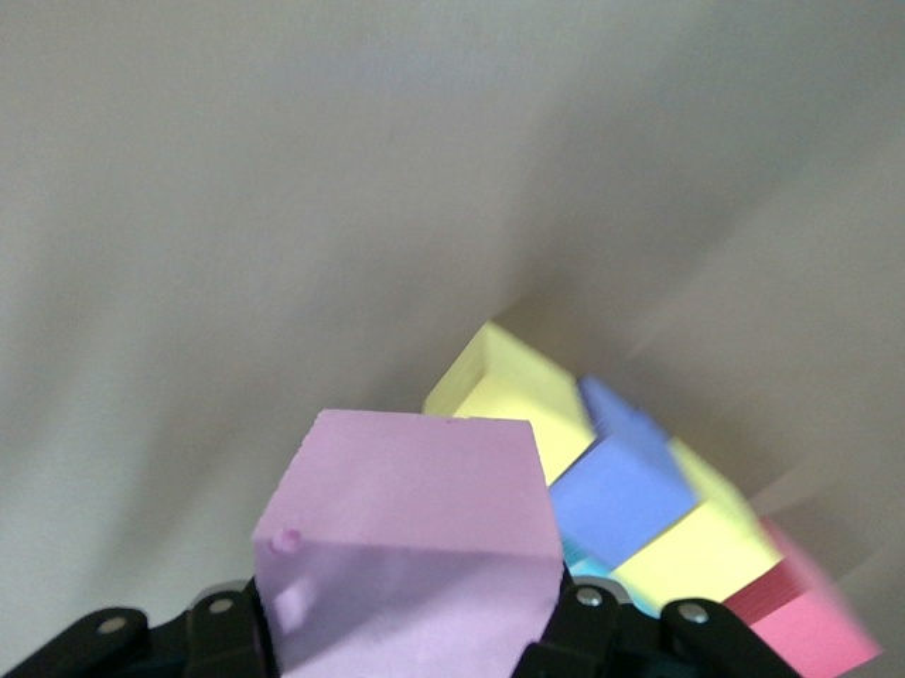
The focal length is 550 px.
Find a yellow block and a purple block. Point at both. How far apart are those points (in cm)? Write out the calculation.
Yellow block: at (501, 380), depth ≈ 23.2 cm
Purple block: at (406, 537), depth ≈ 10.5 cm
Gap across the image ≈ 3.6 cm
Depth gap = 23.2 - 10.5 = 12.7 cm
Total distance = √(gap across the image² + depth gap²) = √(3.6² + 12.7²) = 13.2 cm
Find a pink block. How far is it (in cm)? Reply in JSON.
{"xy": [809, 625], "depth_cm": 28.6}
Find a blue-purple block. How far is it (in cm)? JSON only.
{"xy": [624, 493], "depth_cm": 25.4}
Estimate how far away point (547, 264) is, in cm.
27.8
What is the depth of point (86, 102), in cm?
25.4
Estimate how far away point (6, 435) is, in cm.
33.2
